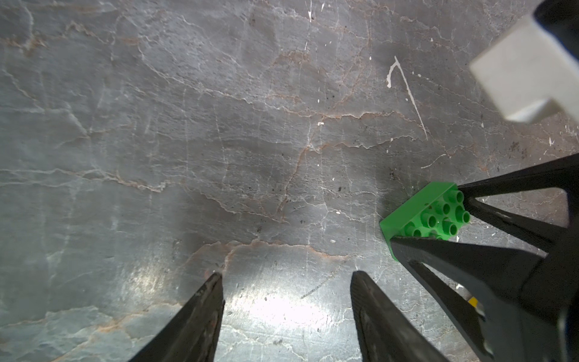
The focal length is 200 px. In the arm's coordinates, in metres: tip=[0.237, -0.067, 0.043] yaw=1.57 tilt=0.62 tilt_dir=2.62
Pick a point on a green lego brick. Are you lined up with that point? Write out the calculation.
Green lego brick: at (433, 215)
Spot straight below the gripper: (271, 262)
Error right in the picture ≈ 0.115 m
Error up in the picture ≈ 0.024 m
Picture right, in the arm's axes = (cos(yaw), sin(yaw)) = (cos(1.57), sin(1.57)) = (0.001, 1.000)
Picture up, in the arm's axes = (-sin(yaw), cos(yaw)) = (-1.000, 0.001)
Move = error right × picture right + error up × picture up = 0.115 × (0.001, 1.000) + 0.024 × (-1.000, 0.001) = (-0.024, 0.115) m
Goal = tip + move = (0.237, -0.067) + (-0.024, 0.115) = (0.213, 0.048) m
Distance to move = √((-0.024)² + 0.115²) = 0.117 m
Lined up (within 0.02 m)? 0.117 ≥ 0.02, so no
